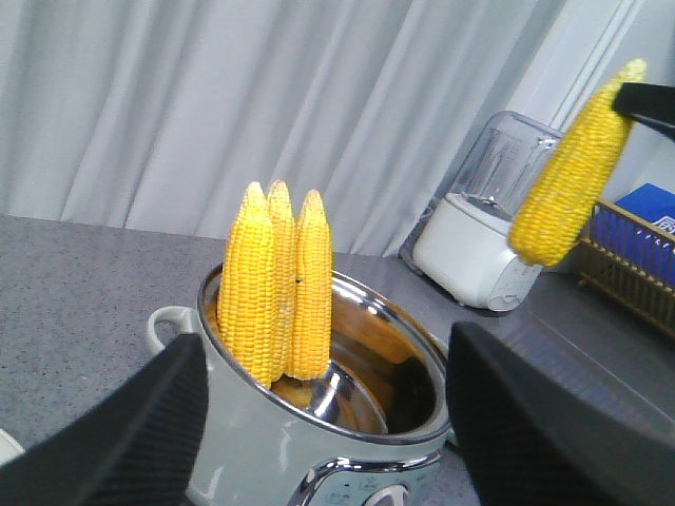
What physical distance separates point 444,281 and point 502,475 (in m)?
0.95

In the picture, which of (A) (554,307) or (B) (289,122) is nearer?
(B) (289,122)

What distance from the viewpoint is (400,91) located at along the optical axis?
906 millimetres

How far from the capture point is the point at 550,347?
1.01m

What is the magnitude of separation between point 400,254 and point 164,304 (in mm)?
587

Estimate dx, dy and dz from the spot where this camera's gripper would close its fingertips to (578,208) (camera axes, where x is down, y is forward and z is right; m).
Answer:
(-0.044, 0.212, 0.160)

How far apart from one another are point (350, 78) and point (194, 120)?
27.0cm

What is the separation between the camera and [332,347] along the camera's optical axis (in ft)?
1.79

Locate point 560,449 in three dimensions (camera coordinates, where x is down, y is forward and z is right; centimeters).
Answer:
(2.9, 7.1, 3.1)

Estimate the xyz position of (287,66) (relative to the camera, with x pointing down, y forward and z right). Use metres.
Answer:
(-0.242, 0.771, -0.057)

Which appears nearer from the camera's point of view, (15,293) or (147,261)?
(15,293)

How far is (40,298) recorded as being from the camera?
548 mm

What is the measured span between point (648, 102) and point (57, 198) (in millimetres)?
659

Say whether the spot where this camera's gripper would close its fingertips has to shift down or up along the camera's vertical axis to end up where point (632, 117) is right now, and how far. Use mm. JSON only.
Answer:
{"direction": "up", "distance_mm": 111}

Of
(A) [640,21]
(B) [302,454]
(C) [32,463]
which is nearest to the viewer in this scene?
(C) [32,463]

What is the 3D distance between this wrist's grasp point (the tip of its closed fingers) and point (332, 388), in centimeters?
42.0

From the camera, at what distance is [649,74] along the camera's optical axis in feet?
4.01

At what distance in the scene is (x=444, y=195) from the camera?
1056 mm

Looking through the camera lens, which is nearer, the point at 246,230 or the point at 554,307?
the point at 246,230

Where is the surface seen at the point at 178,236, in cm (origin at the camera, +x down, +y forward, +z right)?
(0.9, 79.6, -22.4)

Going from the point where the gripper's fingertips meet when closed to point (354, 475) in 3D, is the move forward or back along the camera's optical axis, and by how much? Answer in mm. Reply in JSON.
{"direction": "forward", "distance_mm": 227}

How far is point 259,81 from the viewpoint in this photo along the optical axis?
2.478 ft

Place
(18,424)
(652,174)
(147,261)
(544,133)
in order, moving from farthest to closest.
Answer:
(652,174), (544,133), (147,261), (18,424)

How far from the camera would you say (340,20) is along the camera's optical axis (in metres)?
0.75

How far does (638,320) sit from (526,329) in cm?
56.3

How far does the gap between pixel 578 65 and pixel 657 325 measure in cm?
71.0

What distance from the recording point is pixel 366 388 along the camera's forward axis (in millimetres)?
524
